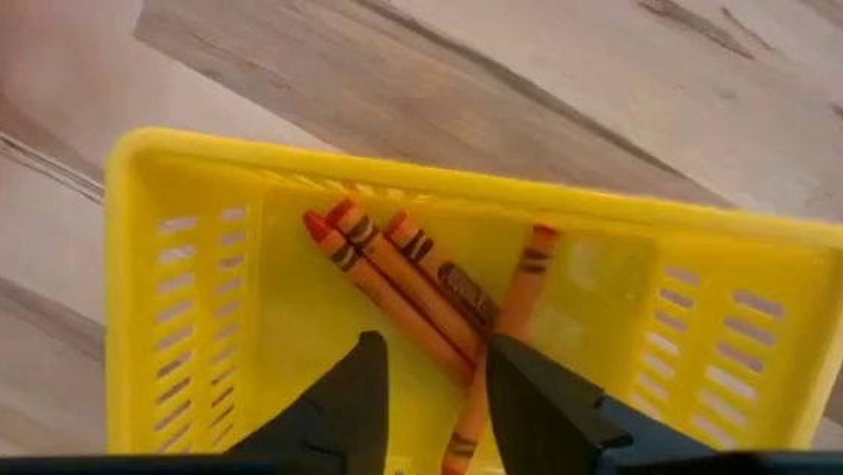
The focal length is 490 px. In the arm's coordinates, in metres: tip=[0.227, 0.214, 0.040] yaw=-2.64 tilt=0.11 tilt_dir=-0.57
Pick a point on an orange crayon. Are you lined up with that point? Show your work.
Orange crayon: pixel (421, 249)
Going straight down, the gripper lands at: (440, 296)
Error right in the image ≈ -0.006 m
Error up in the image ≈ 0.014 m
Image right, in the arm's axes = (cos(yaw), sin(yaw)) = (cos(-2.64), sin(-2.64)) = (-0.877, -0.481)
Image up, in the arm's axes = (-sin(yaw), cos(yaw)) = (0.481, -0.877)
Move = error right * image right + error up * image up = -0.006 * (-0.877, -0.481) + 0.014 * (0.481, -0.877) = (0.012, -0.009) m
New position = tip + move = (0.227, 0.214) + (0.012, -0.009) = (0.239, 0.205) m
Length of the move = sqrt(0.012^2 + (-0.009)^2) = 0.015 m
Lined up (within 0.02 m)? 0.015 < 0.02, so yes
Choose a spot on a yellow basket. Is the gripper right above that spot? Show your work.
Yellow basket: pixel (704, 298)
Going straight down, the gripper lands at: (440, 296)
Error right in the image ≈ 0.071 m
Error up in the image ≈ 0.004 m
Image right, in the arm's axes = (cos(yaw), sin(yaw)) = (cos(-2.64), sin(-2.64)) = (-0.877, -0.481)
Image up, in the arm's axes = (-sin(yaw), cos(yaw)) = (0.481, -0.877)
Move = error right * image right + error up * image up = 0.071 * (-0.877, -0.481) + 0.004 * (0.481, -0.877) = (-0.060, -0.038) m
New position = tip + move = (0.227, 0.214) + (-0.060, -0.038) = (0.167, 0.176) m
Length of the move = sqrt((-0.060)^2 + (-0.038)^2) = 0.071 m
Lined up (within 0.02 m)? 0.071 >= 0.02, so no
